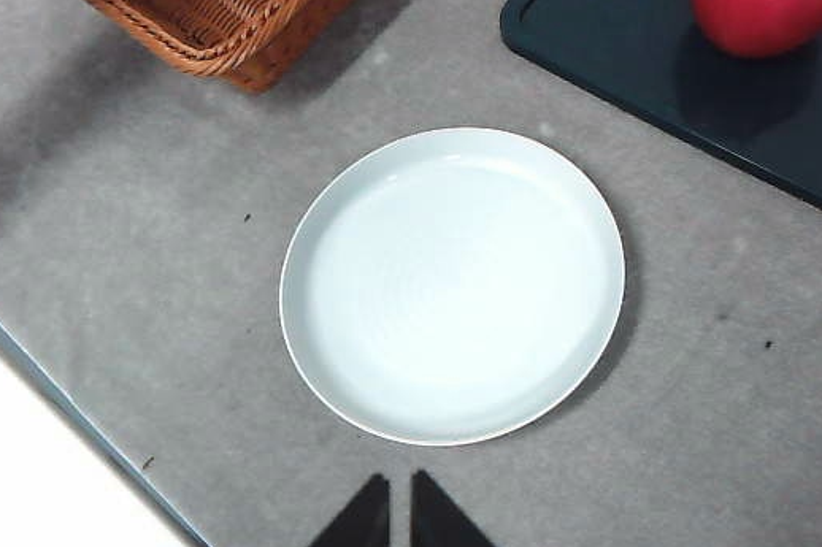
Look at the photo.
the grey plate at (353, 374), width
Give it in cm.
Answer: 18.4
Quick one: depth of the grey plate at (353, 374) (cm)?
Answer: 38.7
